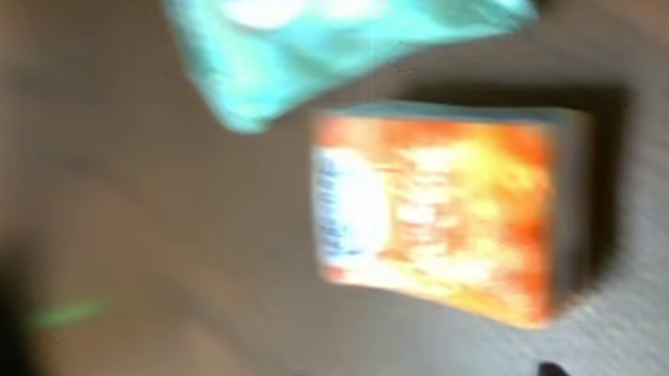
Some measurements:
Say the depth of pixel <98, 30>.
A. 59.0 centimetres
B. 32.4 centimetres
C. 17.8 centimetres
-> B
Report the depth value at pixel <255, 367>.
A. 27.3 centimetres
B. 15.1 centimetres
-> A
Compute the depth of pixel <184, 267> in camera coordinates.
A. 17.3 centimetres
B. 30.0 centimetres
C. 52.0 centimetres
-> B
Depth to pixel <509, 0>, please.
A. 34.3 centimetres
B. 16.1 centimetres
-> B
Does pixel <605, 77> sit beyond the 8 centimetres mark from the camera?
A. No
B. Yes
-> B
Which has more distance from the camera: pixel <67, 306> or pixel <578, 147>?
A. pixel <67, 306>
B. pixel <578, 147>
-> A
